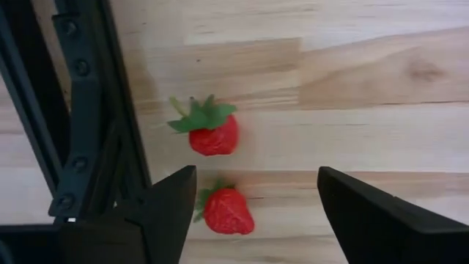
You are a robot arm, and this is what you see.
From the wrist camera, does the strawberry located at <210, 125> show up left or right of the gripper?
left

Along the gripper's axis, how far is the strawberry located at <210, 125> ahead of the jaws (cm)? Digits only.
4.4

